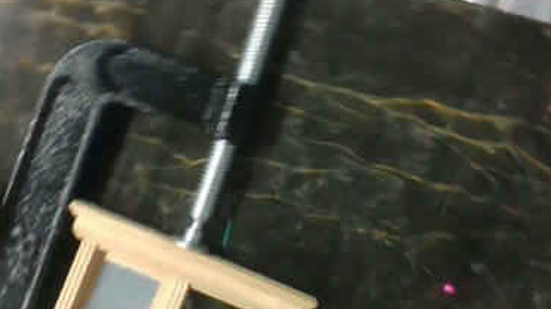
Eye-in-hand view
<question>What's the depth of the threaded metal rod at [257, 33] in this frame (mm)?</question>
<answer>388</answer>
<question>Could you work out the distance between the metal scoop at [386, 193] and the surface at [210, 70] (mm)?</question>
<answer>Not visible</answer>
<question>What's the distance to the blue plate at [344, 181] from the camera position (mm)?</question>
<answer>Not in this picture</answer>
<question>what is distance of the surface at [499, 66] to the camera
(Unit: mm)</question>
<answer>402</answer>
<question>How long would a straight line from the surface at [227, 189] to the surface at [278, 121] be (mm)?</question>
<answer>52</answer>
